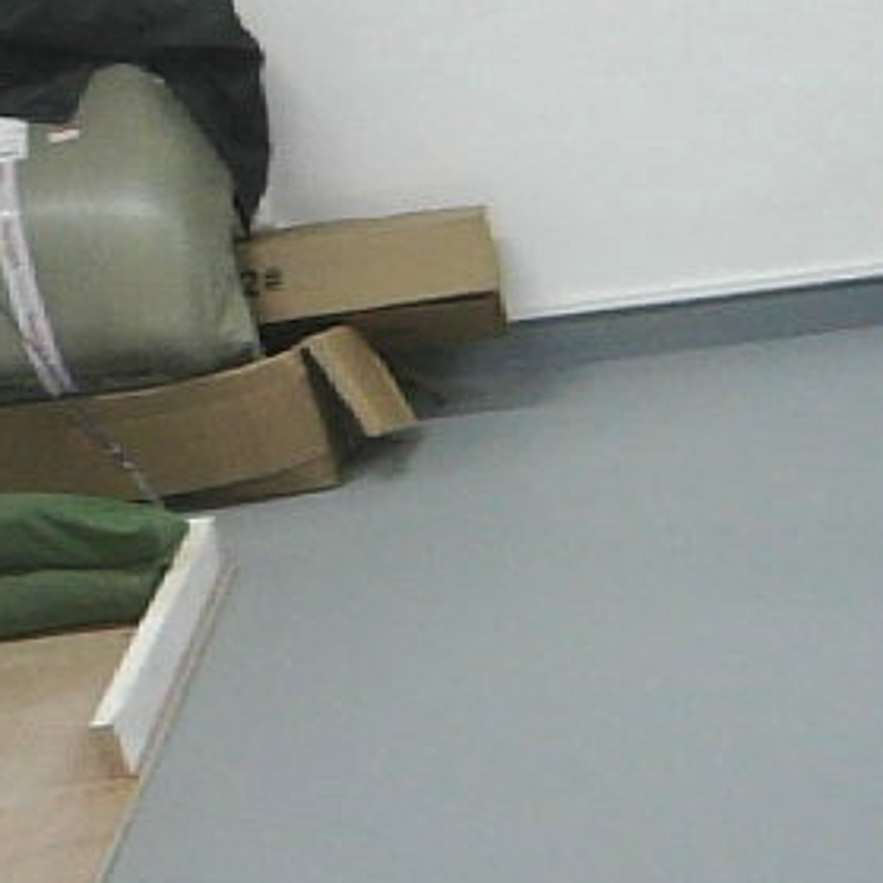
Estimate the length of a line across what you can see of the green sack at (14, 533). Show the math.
Real size ≈ 11.1 cm
Edge pixels: (10, 494), (18, 570)
Apparent size = √((18 − 10)² + (570 − 494)²) = 76 px
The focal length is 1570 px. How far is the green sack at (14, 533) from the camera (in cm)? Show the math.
Depth = focal length × real size ÷ apparent size = 1570 × 11.1 ÷ 76 = 229.3 cm
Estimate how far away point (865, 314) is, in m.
3.217
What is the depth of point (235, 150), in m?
2.844
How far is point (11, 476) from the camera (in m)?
2.716
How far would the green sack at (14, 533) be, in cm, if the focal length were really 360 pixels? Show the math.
Depth = focal length × real size ÷ apparent size = 360 × 11.1 ÷ 76 = 52.6 cm
